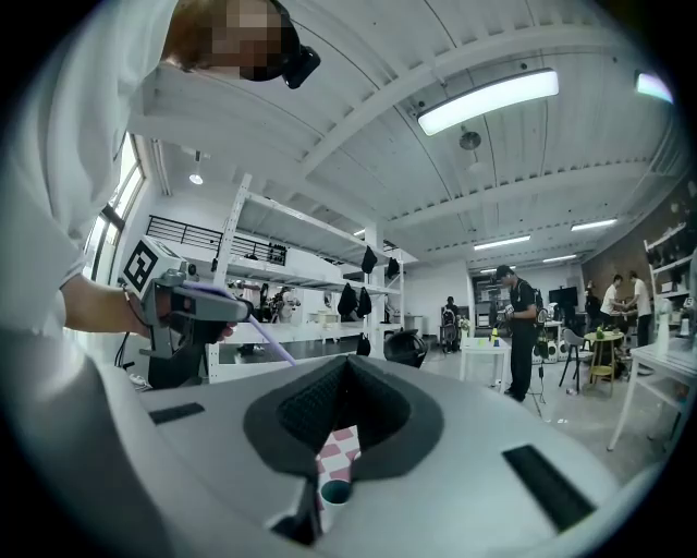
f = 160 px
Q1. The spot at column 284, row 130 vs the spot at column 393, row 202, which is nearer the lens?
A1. The spot at column 284, row 130, I think.

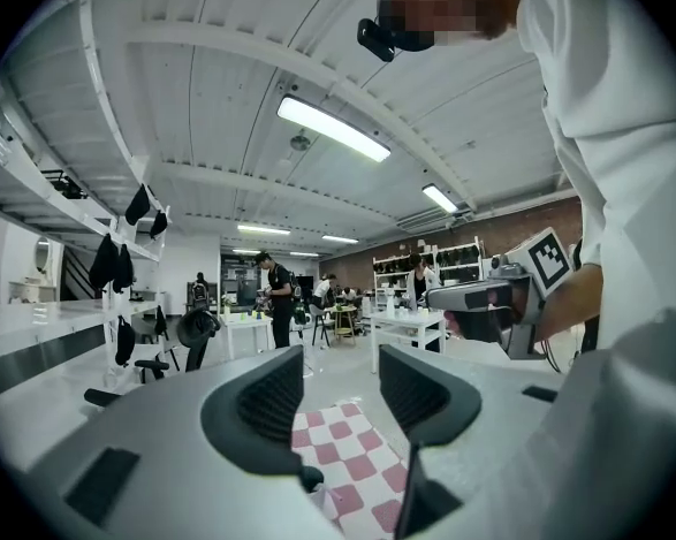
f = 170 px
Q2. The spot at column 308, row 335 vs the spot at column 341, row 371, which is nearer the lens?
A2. The spot at column 341, row 371, I think.

